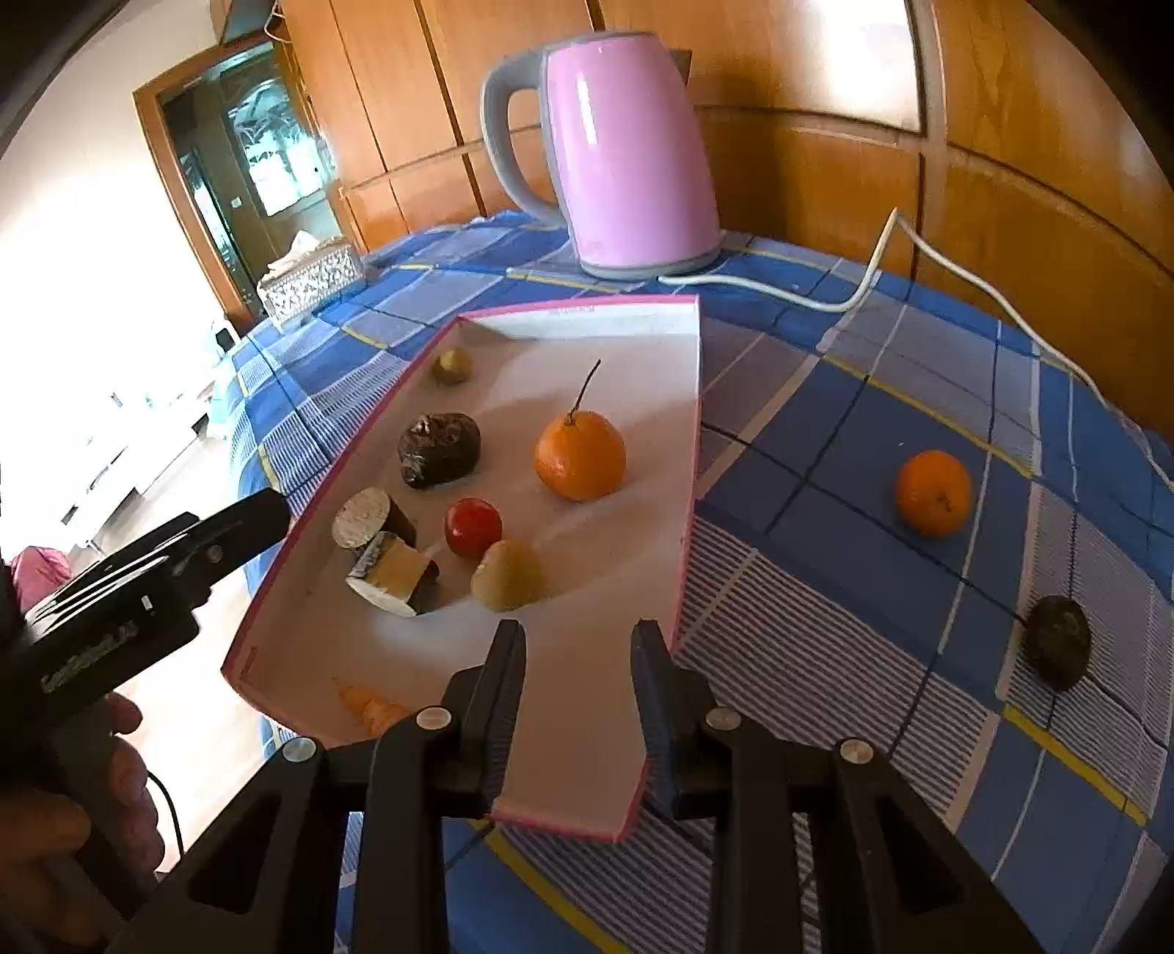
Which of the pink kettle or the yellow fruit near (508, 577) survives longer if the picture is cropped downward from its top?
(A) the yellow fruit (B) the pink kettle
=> (A)
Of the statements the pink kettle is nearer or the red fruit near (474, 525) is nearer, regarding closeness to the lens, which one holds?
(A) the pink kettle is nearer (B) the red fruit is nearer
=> (B)
